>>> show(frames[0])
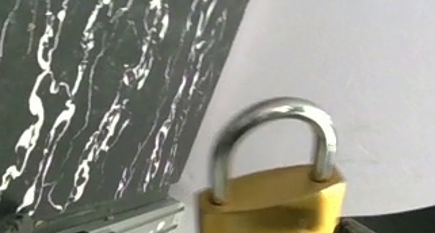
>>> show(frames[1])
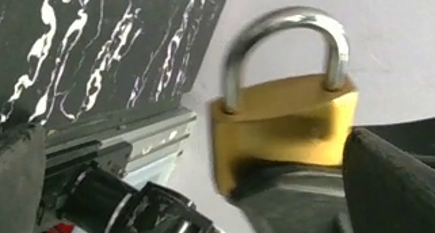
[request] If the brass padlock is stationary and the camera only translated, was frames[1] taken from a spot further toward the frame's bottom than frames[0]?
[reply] Yes.
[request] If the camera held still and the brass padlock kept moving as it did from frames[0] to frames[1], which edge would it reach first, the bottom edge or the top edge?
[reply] The top edge.
